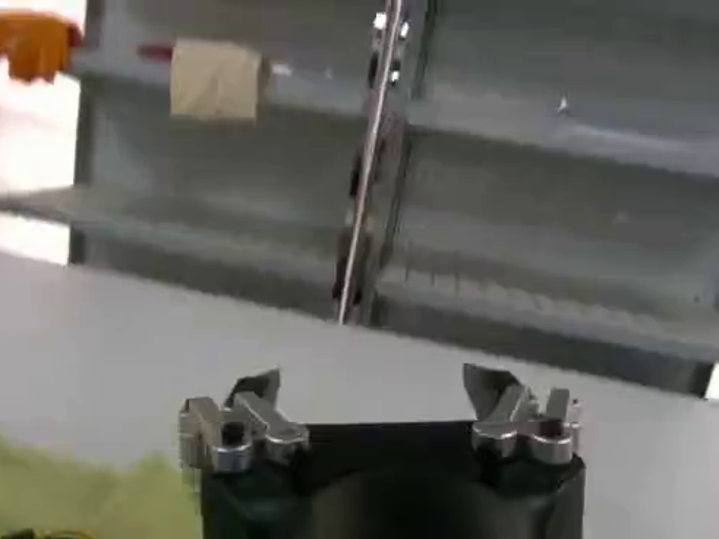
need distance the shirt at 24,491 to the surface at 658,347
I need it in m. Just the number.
1.085
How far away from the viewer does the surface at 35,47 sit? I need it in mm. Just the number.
1062
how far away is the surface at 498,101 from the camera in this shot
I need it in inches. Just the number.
51.8
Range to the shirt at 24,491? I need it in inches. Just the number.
11.0
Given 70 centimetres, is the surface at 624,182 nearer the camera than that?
no
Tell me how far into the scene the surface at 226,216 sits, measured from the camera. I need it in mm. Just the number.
1401
